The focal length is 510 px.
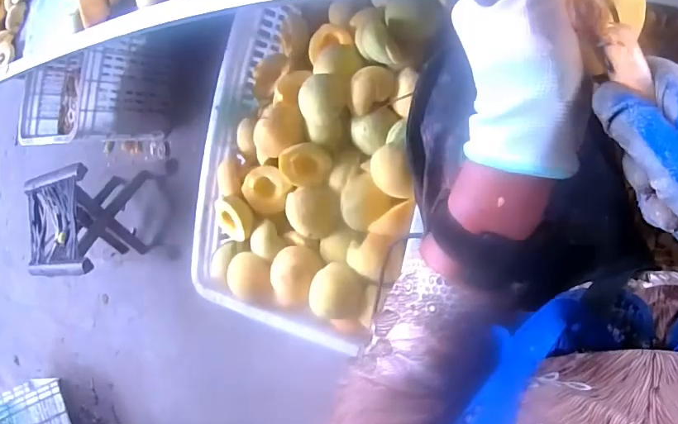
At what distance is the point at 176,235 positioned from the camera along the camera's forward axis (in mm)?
1186

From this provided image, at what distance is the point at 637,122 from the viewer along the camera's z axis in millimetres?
209

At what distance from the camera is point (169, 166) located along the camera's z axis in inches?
46.61

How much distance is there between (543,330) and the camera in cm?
21.2

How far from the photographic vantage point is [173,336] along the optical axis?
1267 mm

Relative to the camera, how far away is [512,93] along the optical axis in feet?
0.768
